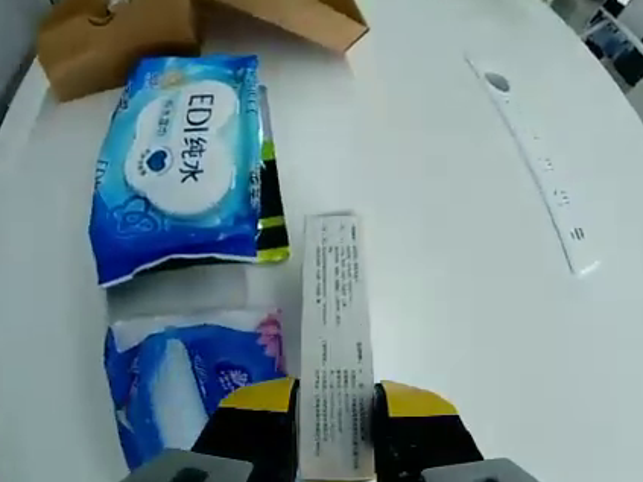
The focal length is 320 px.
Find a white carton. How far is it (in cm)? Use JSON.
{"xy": [336, 348], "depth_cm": 11.4}
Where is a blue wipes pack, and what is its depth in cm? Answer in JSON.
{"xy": [178, 166], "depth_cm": 17.5}
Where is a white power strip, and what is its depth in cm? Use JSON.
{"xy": [543, 161], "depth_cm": 30.1}
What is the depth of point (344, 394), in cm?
9.9
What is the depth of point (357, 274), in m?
0.136
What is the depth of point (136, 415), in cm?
10.3
